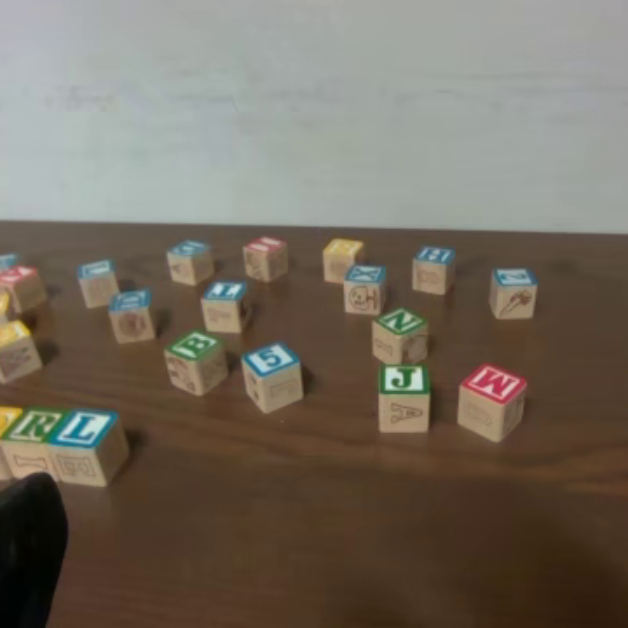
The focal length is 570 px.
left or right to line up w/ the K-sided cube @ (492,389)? right
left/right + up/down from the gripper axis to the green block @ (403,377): right 0.039 m, then down 0.110 m
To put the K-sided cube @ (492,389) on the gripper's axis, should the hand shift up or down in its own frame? down
